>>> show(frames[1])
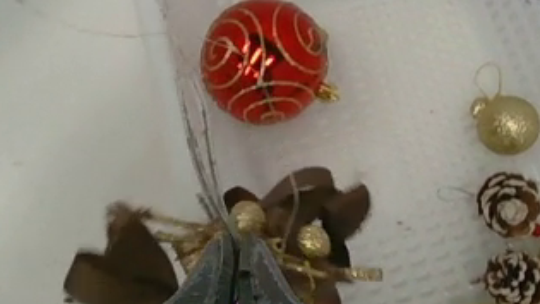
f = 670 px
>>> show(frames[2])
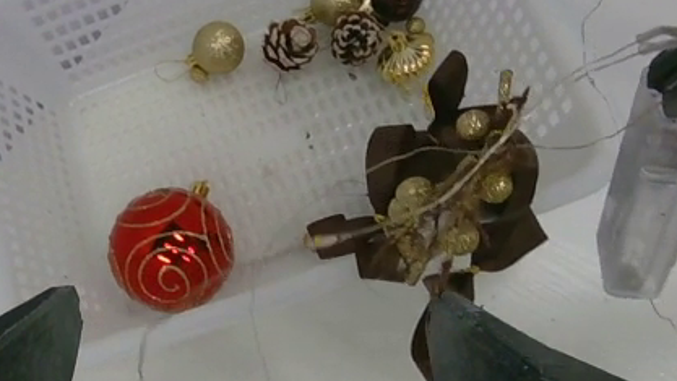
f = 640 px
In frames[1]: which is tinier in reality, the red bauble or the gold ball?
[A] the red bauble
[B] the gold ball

B

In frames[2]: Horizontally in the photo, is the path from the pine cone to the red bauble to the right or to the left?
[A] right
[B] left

B

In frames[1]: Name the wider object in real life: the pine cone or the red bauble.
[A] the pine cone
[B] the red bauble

B

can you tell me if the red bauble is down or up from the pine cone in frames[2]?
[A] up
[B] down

B

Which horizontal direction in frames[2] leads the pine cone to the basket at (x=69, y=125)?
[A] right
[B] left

B

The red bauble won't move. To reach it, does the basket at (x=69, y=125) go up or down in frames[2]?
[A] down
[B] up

A

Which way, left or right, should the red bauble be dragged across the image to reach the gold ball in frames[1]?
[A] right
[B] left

A

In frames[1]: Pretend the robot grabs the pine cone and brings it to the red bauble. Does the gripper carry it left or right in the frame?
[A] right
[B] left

B

